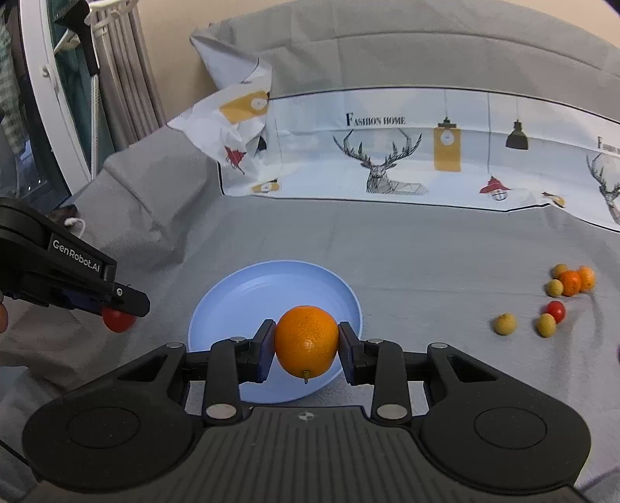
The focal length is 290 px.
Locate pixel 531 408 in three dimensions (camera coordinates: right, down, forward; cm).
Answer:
(5.3, 3.5, 4.7)

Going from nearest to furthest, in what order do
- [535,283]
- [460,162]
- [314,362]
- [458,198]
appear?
[314,362] < [535,283] < [458,198] < [460,162]

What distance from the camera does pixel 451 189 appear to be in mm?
503

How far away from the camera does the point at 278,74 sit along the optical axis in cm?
54.1

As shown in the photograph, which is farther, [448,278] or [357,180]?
[357,180]

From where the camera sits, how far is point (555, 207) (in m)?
0.383

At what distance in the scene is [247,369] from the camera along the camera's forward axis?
0.306 ft

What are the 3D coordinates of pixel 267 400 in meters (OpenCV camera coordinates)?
(-0.038, 0.133, 0.249)

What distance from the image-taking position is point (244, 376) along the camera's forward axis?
9.4 cm

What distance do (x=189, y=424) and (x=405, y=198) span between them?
517 millimetres

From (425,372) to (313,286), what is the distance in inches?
10.72

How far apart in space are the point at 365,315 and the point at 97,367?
33.1 cm

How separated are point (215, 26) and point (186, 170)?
1.477 ft

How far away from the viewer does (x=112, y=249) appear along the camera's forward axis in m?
0.311

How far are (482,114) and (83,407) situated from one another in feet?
2.192

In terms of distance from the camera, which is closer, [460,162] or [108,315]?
[108,315]

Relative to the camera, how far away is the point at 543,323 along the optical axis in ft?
0.832

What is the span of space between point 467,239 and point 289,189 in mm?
348

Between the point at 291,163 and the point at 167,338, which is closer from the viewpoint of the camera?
the point at 167,338

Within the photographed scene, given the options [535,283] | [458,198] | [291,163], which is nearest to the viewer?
[535,283]

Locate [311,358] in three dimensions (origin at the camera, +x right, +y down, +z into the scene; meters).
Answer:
(0.002, 0.041, 0.117)

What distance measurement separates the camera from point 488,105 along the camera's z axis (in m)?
0.442

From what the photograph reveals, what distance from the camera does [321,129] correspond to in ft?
1.937
